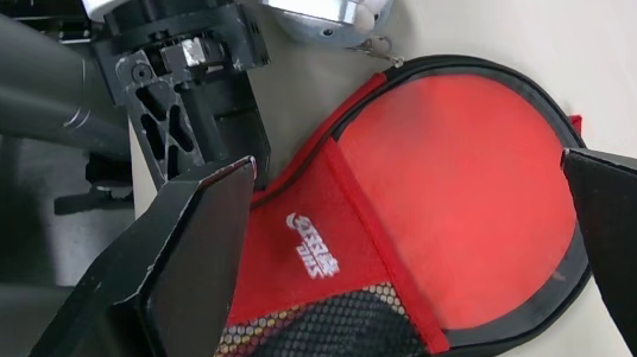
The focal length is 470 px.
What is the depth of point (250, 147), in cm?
19.5
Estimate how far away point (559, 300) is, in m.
0.261
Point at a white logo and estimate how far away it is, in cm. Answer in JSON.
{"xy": [321, 263], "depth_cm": 23.8}
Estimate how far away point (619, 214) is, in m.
0.082
